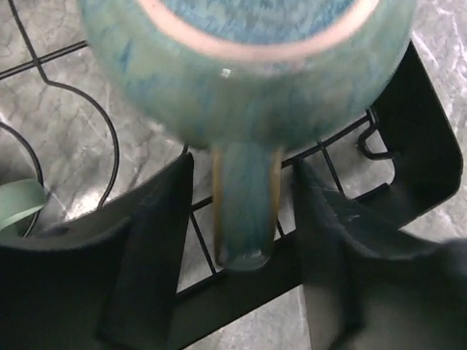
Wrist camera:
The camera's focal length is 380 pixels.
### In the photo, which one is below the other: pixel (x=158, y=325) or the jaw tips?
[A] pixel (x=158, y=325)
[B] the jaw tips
[A] pixel (x=158, y=325)

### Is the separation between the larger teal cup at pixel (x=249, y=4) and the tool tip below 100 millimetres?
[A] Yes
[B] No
[A] Yes

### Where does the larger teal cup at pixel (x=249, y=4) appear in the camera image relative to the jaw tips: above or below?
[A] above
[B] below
[A] above

